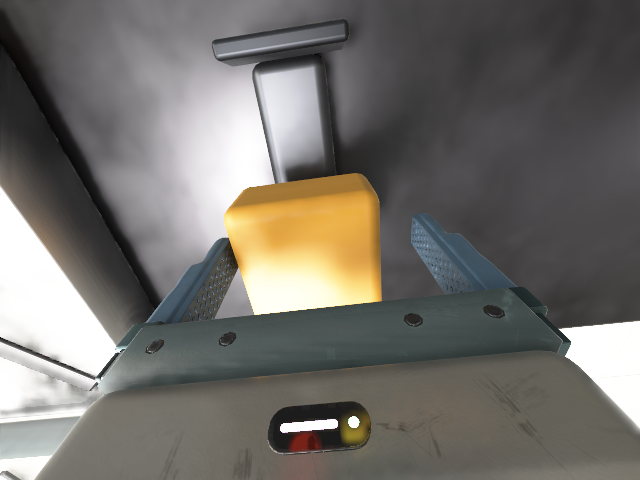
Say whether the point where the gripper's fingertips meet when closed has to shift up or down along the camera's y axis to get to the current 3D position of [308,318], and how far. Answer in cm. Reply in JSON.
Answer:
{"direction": "down", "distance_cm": 2.3}

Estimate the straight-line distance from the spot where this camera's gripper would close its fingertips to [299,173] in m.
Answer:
0.057

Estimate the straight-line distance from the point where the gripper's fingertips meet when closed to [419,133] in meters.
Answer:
0.124

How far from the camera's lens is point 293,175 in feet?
0.624

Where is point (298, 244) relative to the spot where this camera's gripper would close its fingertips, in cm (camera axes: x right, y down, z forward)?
(-1.3, 0.3, -2.3)

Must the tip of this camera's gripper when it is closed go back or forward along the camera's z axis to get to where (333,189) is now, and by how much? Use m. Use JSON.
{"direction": "back", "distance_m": 0.023}

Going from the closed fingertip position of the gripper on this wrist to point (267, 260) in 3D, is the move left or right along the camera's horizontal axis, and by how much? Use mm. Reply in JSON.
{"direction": "left", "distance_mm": 31}

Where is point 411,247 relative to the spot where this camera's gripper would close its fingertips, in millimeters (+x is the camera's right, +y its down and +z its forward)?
(90, 8, 95)

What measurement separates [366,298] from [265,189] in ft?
0.300

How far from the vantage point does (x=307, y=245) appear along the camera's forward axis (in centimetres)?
14.1

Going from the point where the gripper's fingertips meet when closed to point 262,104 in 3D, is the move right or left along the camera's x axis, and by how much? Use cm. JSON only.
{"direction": "left", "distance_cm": 3.9}

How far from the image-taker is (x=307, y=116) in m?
0.172

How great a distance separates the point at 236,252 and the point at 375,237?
0.254 feet

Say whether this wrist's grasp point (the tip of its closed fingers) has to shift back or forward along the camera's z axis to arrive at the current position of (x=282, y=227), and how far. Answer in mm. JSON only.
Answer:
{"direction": "back", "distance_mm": 28}

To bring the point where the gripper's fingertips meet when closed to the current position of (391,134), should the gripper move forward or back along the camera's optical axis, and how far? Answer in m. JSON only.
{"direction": "forward", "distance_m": 0.045}

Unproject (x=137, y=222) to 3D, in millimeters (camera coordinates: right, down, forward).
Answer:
(-171, -16, 242)

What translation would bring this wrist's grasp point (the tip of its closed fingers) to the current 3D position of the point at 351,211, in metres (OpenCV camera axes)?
(0.015, -0.014, -0.032)

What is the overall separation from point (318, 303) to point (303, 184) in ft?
0.242

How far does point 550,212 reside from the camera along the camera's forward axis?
24.2 cm

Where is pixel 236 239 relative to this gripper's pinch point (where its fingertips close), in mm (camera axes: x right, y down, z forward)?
(-47, 0, -24)
